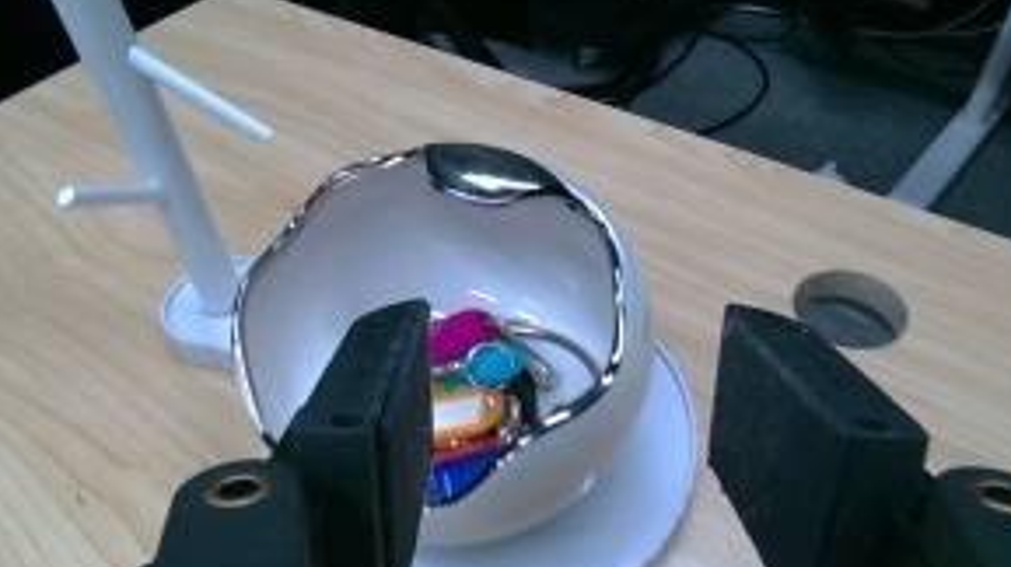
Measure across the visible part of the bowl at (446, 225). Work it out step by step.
Real size ~ 13.5 cm
Edge pixels: (288, 228), (619, 444)
Size in pixels = sqrt((619 - 288)**2 + (444 - 228)**2) = 395 px
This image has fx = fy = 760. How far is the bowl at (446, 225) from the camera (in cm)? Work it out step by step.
Distance from the camera = focal length * real size / size in pixels = 760 * 13.5 / 395 = 26.0 cm
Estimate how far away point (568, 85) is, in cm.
168.1
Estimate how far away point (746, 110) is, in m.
1.606
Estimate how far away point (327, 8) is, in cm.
154.1
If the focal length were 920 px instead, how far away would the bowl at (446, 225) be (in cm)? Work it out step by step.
Distance from the camera = focal length * real size / size in pixels = 920 * 13.5 / 395 = 31.4 cm
